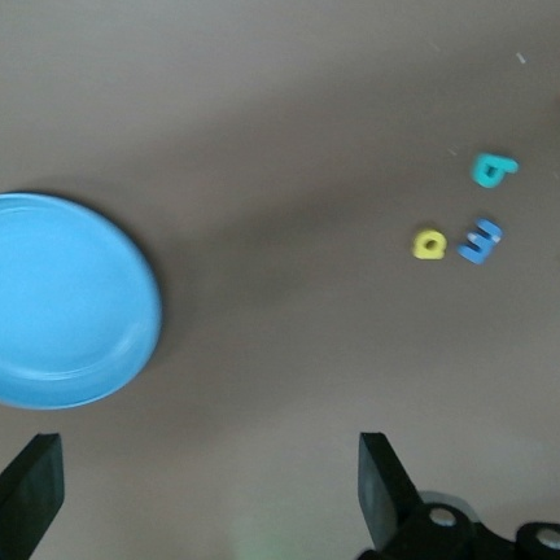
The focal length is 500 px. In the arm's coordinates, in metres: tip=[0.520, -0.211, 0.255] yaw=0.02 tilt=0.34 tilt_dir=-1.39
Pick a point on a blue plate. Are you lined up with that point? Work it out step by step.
Blue plate: at (30, 297)
Spot straight below the gripper: (210, 194)
Gap right in the picture ≈ -0.157 m
Gap up in the picture ≈ -0.082 m
Picture right, in the arm's axes = (cos(yaw), sin(yaw)) = (cos(0.02), sin(0.02)) = (1.000, 0.020)
Picture up, in the arm's axes = (-sin(yaw), cos(yaw)) = (-0.020, 1.000)
Move = gap right × picture right + gap up × picture up = -0.157 × (1.000, 0.020) + (-0.082) × (-0.020, 1.000) = (-0.155, -0.085) m
New position = tip + move = (0.520, -0.211) + (-0.155, -0.085) = (0.365, -0.296) m
Distance to move = √((-0.155)² + (-0.085)²) = 0.177 m
Lined up (within 0.02 m)? 0.177 ≥ 0.02, so no
